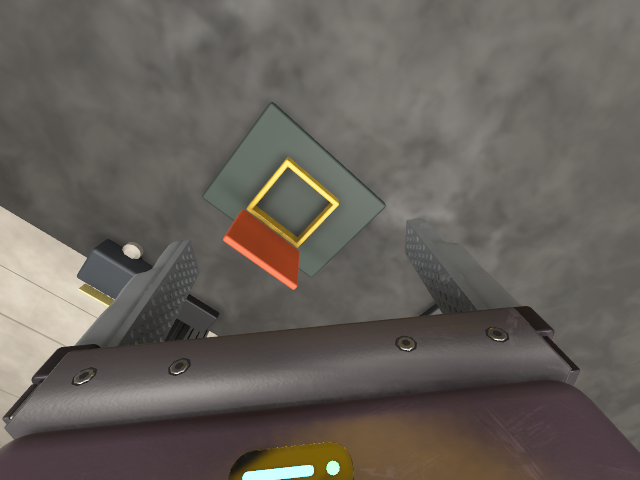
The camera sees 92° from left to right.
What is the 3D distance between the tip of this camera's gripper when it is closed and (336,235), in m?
0.172

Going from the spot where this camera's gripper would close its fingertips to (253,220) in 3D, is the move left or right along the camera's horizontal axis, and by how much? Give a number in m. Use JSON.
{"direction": "left", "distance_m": 0.054}

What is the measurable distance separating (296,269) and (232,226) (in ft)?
0.223

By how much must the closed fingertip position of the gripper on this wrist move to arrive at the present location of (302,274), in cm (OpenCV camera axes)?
(-1.1, 3.8, 20.5)

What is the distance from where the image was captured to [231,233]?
0.246 metres

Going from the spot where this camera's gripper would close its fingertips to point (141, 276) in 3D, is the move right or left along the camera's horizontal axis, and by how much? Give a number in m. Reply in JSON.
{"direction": "left", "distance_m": 0.063}

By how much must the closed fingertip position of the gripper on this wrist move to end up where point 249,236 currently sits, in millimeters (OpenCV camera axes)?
(-50, -6, 101)

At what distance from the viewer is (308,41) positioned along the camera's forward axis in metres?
0.263

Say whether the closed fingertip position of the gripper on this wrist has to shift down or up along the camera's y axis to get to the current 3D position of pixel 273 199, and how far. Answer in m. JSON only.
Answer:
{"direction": "up", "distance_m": 0.045}

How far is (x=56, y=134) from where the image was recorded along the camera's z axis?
0.990ft

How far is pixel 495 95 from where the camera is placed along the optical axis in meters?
0.278

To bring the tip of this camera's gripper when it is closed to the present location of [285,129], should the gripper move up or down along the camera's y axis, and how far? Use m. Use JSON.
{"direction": "up", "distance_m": 0.105}

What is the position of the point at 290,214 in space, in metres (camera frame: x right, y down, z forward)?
(-0.031, -0.027, 0.324)

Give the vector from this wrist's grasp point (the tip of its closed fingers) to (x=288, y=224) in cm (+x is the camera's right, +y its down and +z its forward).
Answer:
(-2.3, -2.0, 16.5)

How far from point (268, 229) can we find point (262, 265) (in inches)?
2.54

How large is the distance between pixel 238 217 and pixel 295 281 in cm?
7.8

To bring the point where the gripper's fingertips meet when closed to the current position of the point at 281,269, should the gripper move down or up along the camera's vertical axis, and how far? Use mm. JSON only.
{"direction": "down", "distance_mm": 21}

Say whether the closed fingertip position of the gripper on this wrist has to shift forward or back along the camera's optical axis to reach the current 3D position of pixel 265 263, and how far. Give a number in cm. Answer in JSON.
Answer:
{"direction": "forward", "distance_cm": 8.6}

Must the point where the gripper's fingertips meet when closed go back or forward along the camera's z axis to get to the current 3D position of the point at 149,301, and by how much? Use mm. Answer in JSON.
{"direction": "back", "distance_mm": 49}

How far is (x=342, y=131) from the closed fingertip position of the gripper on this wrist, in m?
0.172
